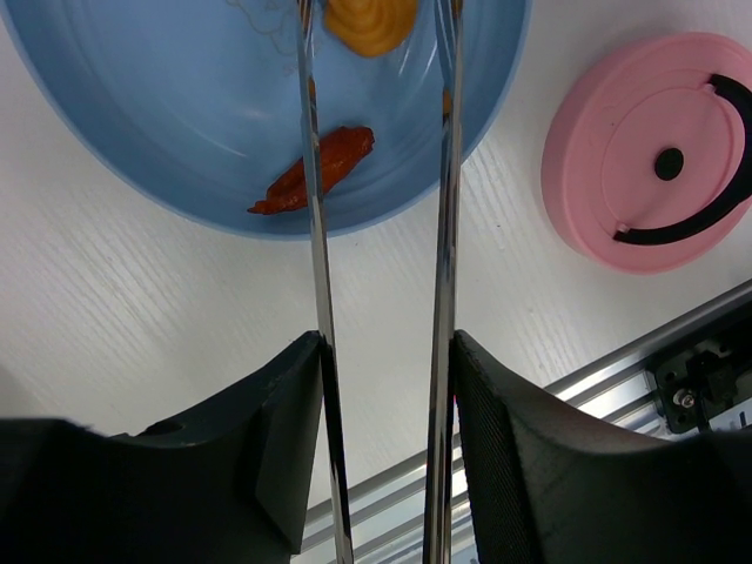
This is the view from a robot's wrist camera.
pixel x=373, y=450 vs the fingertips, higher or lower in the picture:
lower
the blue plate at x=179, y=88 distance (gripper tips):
5.6 inches
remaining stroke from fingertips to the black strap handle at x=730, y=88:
5.3 inches
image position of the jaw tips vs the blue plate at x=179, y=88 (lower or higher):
lower
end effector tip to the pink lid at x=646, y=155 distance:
7.1 inches
